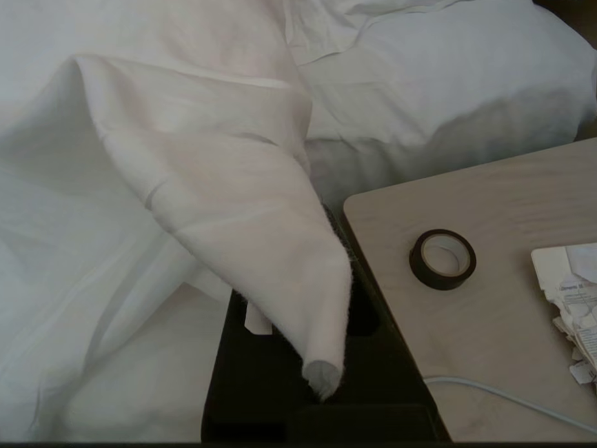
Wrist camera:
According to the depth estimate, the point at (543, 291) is 41.0 cm from the camera.
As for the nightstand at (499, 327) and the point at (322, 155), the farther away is the point at (322, 155).
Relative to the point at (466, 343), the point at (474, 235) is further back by 6.5 cm.
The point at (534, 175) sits 49.8 cm from the camera.
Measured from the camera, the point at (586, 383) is 36.5 cm away.
